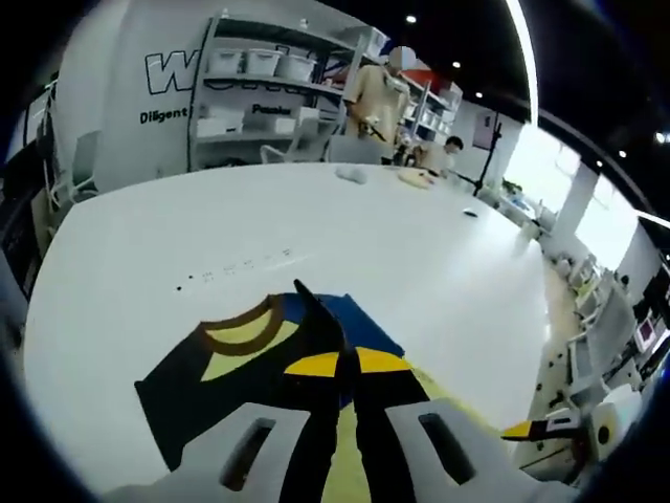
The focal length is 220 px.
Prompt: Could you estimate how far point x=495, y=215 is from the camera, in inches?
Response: Roughly 50.0 inches from the viewpoint.

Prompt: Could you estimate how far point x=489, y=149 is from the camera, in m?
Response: 1.388 metres or so.

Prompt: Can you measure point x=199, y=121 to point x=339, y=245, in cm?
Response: It comes to 169.3 centimetres.

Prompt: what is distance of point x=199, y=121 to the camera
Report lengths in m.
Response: Looks like 1.275 metres.

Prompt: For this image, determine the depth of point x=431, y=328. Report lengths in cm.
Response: It's about 36.9 centimetres away.

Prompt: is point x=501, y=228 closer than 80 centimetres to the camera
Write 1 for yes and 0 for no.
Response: 0

